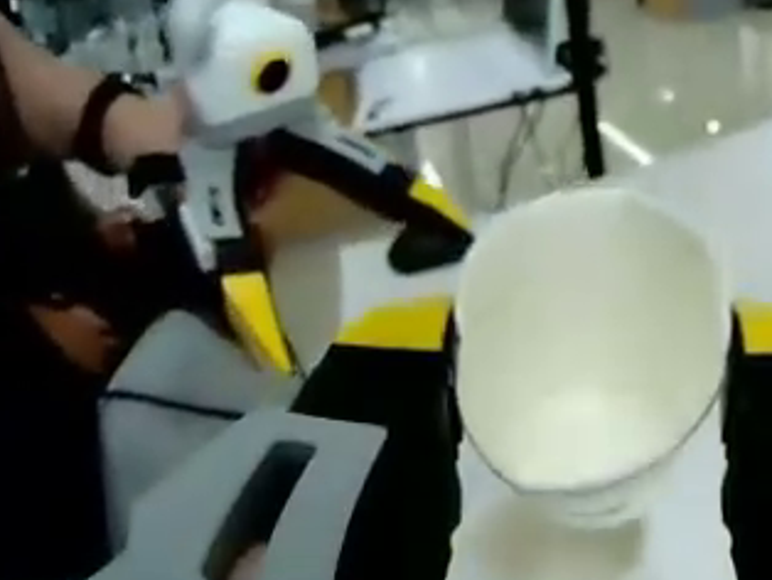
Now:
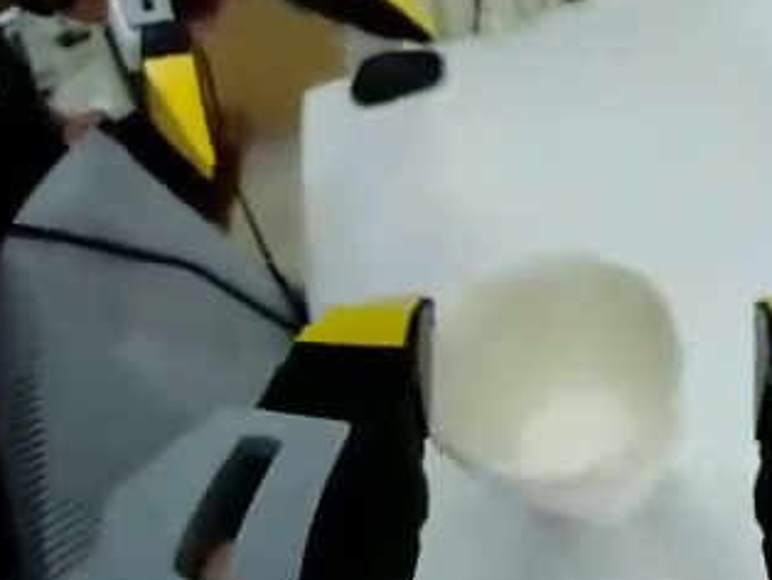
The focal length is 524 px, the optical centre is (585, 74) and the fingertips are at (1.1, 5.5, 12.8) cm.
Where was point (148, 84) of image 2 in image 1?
[225, 296]
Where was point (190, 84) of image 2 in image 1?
[264, 302]
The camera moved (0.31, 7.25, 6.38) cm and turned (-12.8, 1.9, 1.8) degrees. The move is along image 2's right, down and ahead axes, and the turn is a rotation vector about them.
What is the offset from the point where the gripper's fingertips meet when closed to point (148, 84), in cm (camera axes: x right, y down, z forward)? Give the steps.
In image 1: (225, 296)
Lens distortion: too large to triangulate
Depth by eye ≈ 14.0 cm
Right of the camera ≈ -15.8 cm
Down from the camera ≈ 0.4 cm
From the fingertips = (right, down, depth) - fingertips = (-15.8, 0.4, 14.0) - (1.1, 5.5, 12.8) = (-16.9, -5.1, 1.2) cm
Between the fingers? no
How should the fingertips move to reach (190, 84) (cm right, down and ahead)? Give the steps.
In image 1: (264, 302)
Lens distortion: too large to triangulate
Depth by eye ≈ 15.0 cm
Right of the camera ≈ -14.4 cm
Down from the camera ≈ 0.4 cm
From the fingertips = (right, down, depth) - fingertips = (-14.4, 0.4, 15.0) - (1.1, 5.5, 12.8) = (-15.5, -5.1, 2.2) cm
Between the fingers? no
